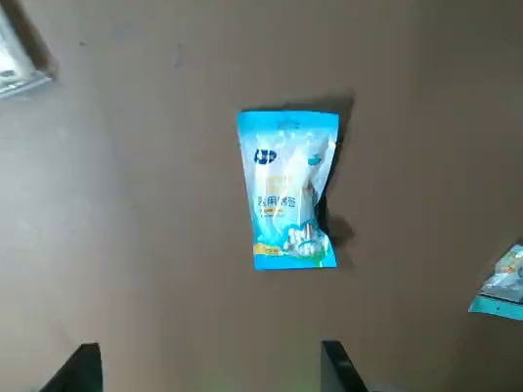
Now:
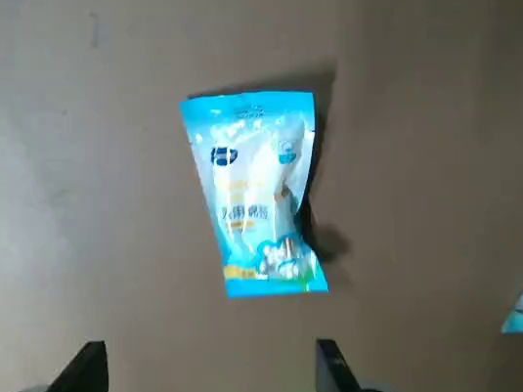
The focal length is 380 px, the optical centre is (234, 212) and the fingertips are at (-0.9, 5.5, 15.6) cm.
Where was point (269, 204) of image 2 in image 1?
[296, 195]
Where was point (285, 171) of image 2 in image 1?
[312, 171]
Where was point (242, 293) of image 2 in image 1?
[266, 266]
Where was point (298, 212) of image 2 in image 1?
[317, 204]
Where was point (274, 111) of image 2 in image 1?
[307, 126]
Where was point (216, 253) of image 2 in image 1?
[249, 233]
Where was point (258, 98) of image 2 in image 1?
[296, 115]
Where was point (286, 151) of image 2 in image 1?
[314, 156]
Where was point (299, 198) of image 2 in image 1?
[319, 194]
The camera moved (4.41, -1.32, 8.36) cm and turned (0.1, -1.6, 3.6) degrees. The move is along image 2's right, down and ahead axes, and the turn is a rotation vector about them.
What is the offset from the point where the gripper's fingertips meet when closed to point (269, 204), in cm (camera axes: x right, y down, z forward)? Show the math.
Same point in image 1: (296, 195)
Lens distortion: small
With the camera's turn undone = (296, 195) rotated by (-0.1, 1.6, -3.6) degrees = (306, 191)
Shift in x = 306 − 269 = 37 px
Pixels from centre = 306 − 234 = 72 px
Depth = (focal length × move right − pixels from centre × move ahead) ÷ shift = (380 × 4.41 − 72 × 8.36) ÷ 37 = (1675.8 − 601.92) ÷ 37 = 1073.88 ÷ 37 = 29.0 cm
Right of the camera = (x − centre x) × depth ÷ focal length = (269 − 234) × 29.0 ÷ 380 = 2.7 cm
Down from the camera = (y − centre y) × depth ÷ focal length = (204 − 212) × 29.0 ÷ 380 = -0.6 cm
Offset = (right, down, depth) − fingertips = (2.7, -0.6, 29.0) − (-0.9, 5.5, 15.6) = (3.6, -6.1, 13.4) cm
Between the fingers? no
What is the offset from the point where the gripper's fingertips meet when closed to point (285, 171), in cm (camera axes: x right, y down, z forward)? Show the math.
Same point in image 1: (312, 171)
Lens distortion: small
With the camera's turn undone = (312, 171) rotated by (-0.1, 1.6, -3.6) degrees = (320, 166)
Shift in x = 320 − 285 = 35 px
Pixels from centre = 320 − 234 = 86 px
Depth = (focal length × move right − pixels from centre × move ahead) ÷ shift = (380 × 4.41 − 86 × 8.36) ÷ 35 = (1675.8 − 718.96) ÷ 35 = 956.84 ÷ 35 = 27.3 cm
Right of the camera = (x − centre x) × depth ÷ focal length = (285 − 234) × 27.3 ÷ 380 = 3.7 cm
Down from the camera = (y − centre y) × depth ÷ focal length = (171 − 212) × 27.3 ÷ 380 = -2.9 cm
Offset = (right, down, depth) − fingertips = (3.7, -2.9, 27.3) − (-0.9, 5.5, 15.6) = (4.6, -8.4, 11.7) cm
Between the fingers? no
